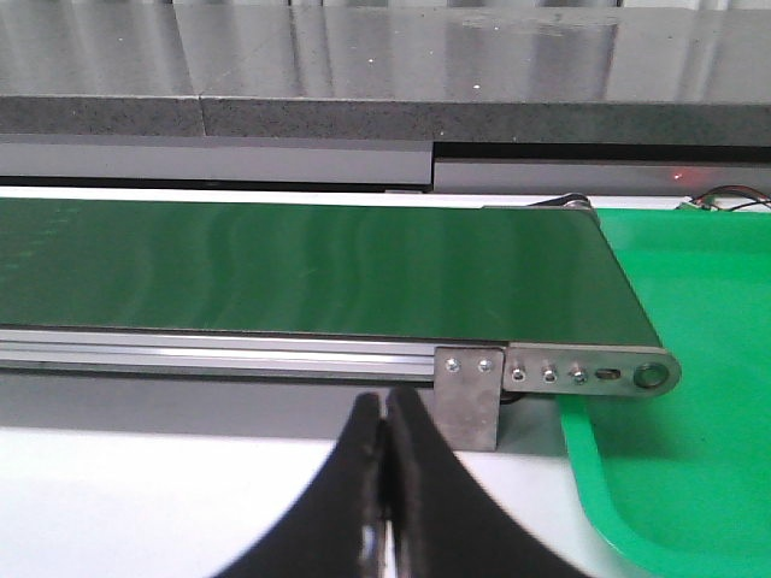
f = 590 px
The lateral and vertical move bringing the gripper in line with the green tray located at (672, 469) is six inches right and five inches down.
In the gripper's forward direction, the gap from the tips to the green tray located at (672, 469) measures six inches.
